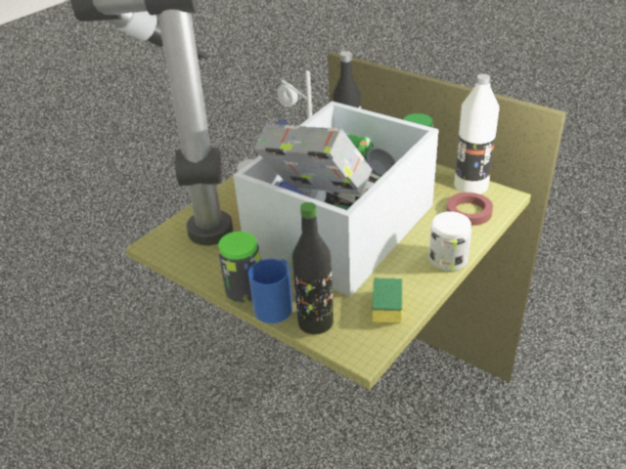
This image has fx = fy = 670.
depth of the point at (430, 349)

2.47m.

From the camera, how far is the box near (314, 157)?

1.38m.

Say which is nearer to the lens: the point at (139, 442) or the jar near (238, 264).

The jar near (238, 264).

Estimate how far the jar near (238, 264) lies from the mug near (273, 296) in the physical scene.

0.10m.

How far is the point at (445, 14) from me, looking through this camera?

5.11m.

Work out how far the mug near (273, 296) is from the camera's viewpoint.

1.37m.

Is it more than 4.7m from the camera to the point at (584, 285)? Yes or no?

No.

